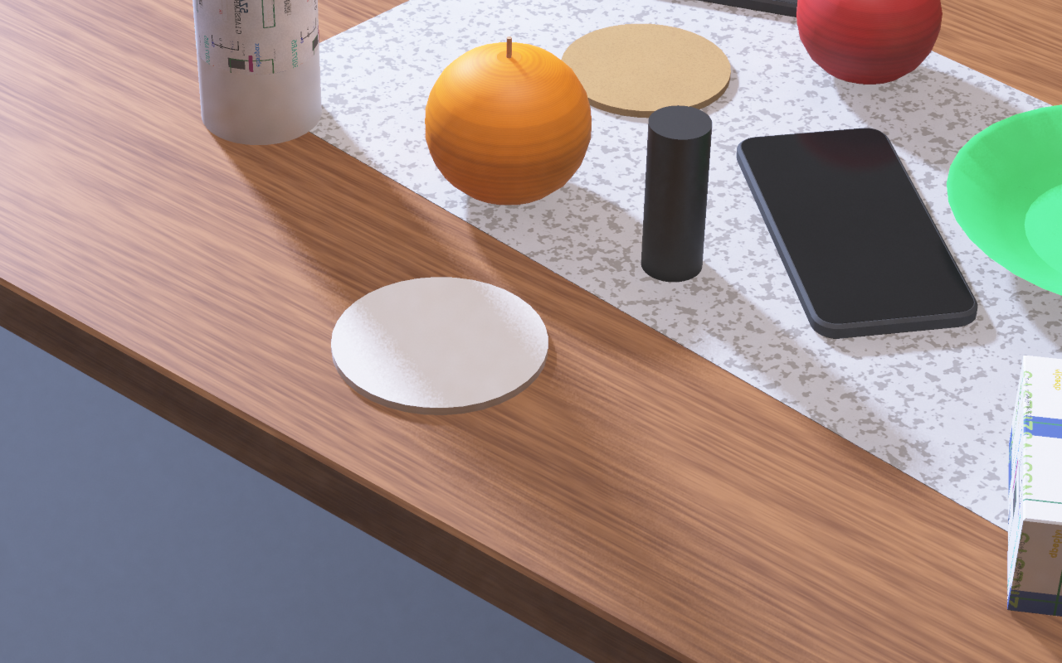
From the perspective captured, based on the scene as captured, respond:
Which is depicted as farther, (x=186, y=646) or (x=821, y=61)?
(x=186, y=646)

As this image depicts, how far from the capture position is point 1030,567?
961 mm

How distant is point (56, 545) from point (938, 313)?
1.041 metres

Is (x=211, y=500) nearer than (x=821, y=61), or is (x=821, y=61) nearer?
(x=821, y=61)

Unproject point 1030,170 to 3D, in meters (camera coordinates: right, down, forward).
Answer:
(0.240, -0.078, 1.210)

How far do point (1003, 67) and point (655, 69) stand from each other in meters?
0.182

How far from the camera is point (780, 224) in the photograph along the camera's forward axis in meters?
1.172

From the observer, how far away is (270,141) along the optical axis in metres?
1.234

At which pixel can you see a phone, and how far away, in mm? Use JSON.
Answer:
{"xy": [854, 234], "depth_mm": 1166}

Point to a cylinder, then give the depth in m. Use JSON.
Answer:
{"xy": [675, 192], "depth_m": 1.118}

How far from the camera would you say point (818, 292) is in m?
1.129

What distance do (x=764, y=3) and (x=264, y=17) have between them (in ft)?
0.963

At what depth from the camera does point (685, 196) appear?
112.0cm

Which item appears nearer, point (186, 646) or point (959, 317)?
point (959, 317)

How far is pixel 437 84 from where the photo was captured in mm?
1173

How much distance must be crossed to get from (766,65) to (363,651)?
743mm

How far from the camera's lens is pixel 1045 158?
1216 millimetres

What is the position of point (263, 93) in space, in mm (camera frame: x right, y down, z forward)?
(-129, -115, 1217)

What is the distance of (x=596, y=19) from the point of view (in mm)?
1338
